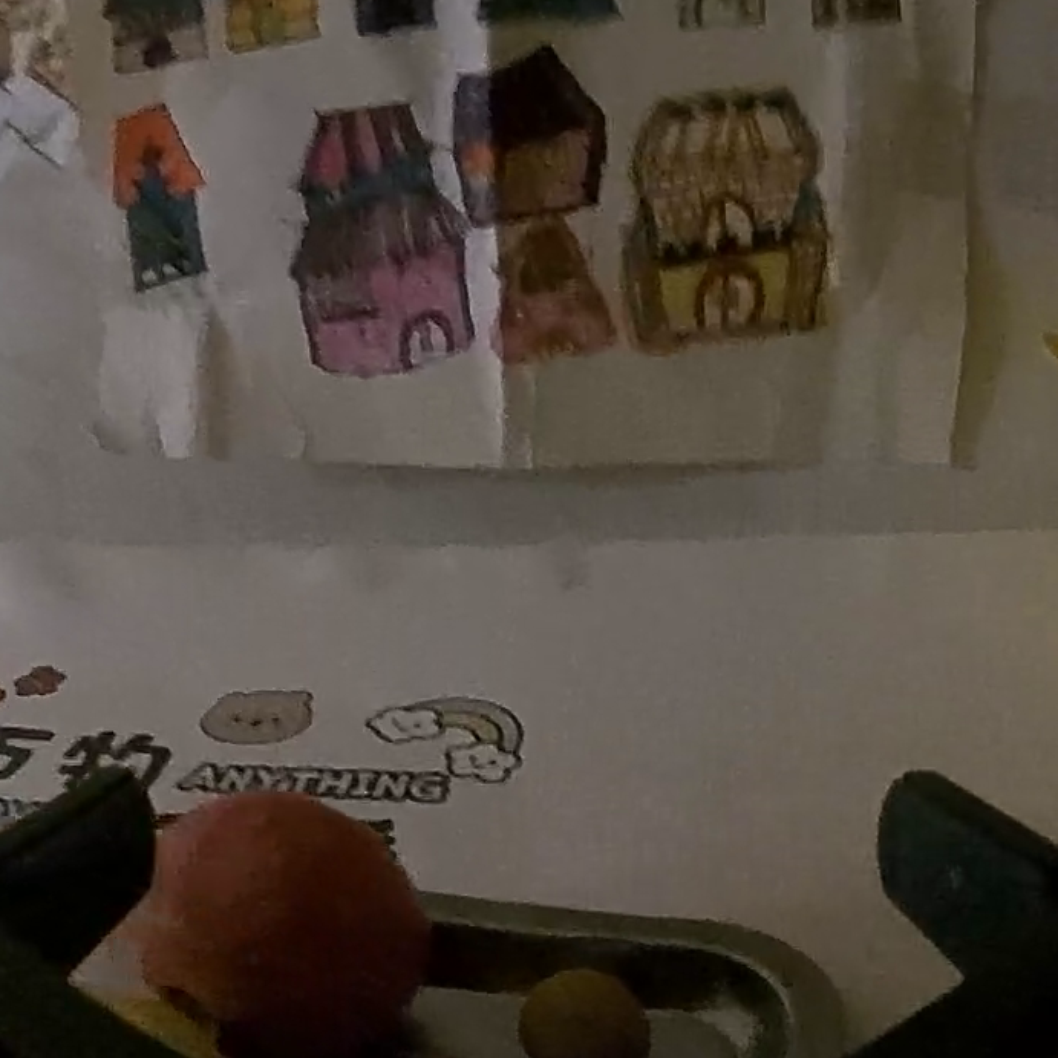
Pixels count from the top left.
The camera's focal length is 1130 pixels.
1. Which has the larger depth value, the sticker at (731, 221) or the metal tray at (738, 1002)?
The sticker
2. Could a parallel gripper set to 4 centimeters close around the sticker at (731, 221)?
Nope
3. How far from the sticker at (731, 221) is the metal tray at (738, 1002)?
About 11.7 inches
